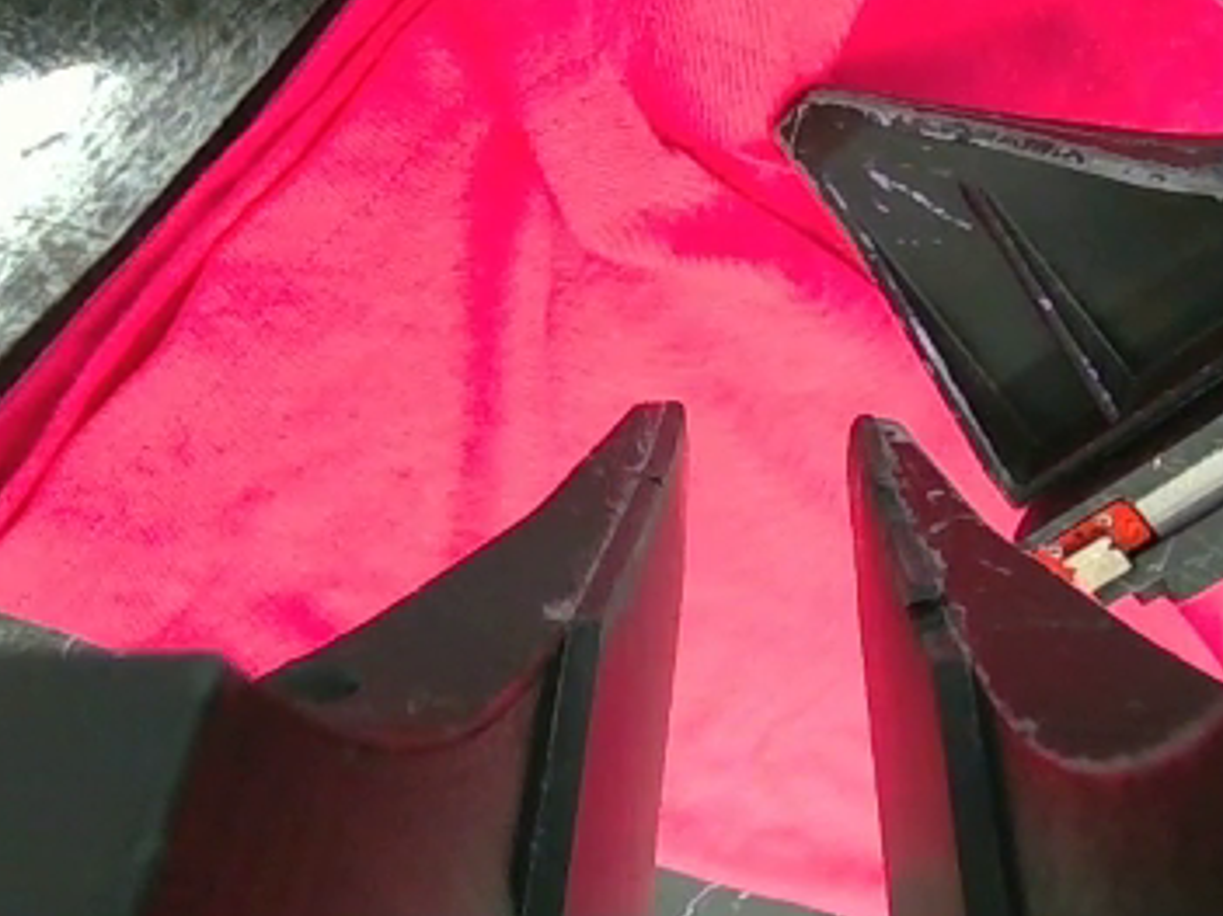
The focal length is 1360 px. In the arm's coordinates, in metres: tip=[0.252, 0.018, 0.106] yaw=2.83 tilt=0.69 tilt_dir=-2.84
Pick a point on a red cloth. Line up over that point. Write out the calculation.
Red cloth: at (513, 217)
Spot straight below the gripper: (452, 145)
Offset right in the picture ~ 0.009 m
Offset up in the picture ~ -0.015 m
Picture right, in the arm's axes = (cos(yaw), sin(yaw)) = (cos(2.83), sin(2.83)) = (-0.952, 0.307)
Picture up, in the arm's axes = (-sin(yaw), cos(yaw)) = (-0.307, -0.952)
Move = offset right * picture right + offset up * picture up = 0.009 * (-0.952, 0.307) + (-0.015) * (-0.307, -0.952) = (-0.004, 0.017) m
Goal = tip + move = (0.252, 0.018) + (-0.004, 0.017) = (0.248, 0.035) m
Distance to move = sqrt((-0.004)**2 + 0.017**2) = 0.017 m
Lined up before the move (within 0.02 m)? 0.017 < 0.02, so yes
